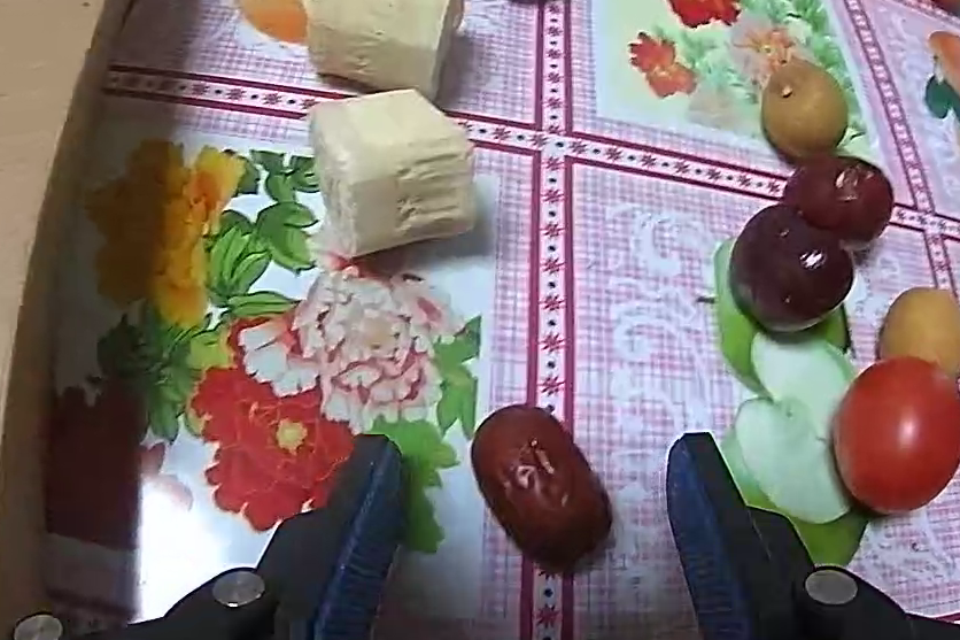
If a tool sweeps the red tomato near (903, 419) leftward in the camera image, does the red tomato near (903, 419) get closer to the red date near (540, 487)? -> Yes
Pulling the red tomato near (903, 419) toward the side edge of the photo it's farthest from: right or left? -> Left
